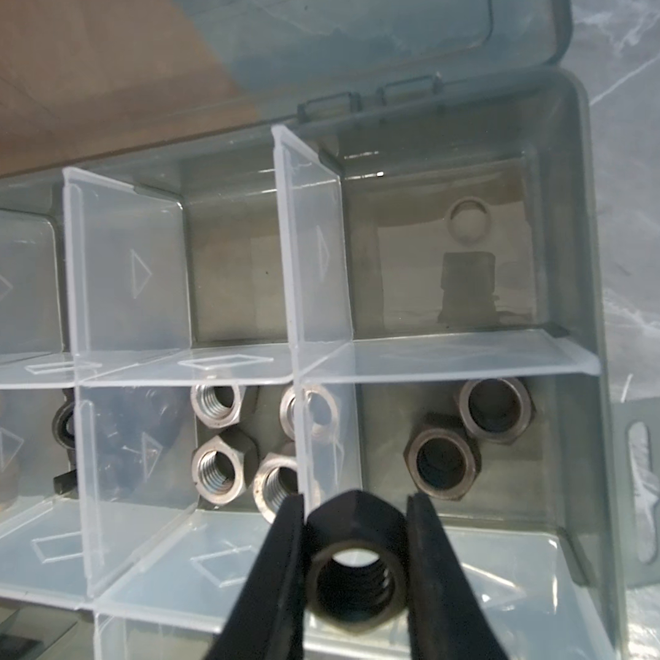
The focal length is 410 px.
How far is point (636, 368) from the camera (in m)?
0.139
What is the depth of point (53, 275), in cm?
19.7
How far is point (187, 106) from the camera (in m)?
0.183
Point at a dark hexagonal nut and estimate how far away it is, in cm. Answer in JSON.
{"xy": [441, 454], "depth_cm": 14.5}
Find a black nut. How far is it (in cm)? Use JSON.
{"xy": [355, 594], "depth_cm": 8.5}
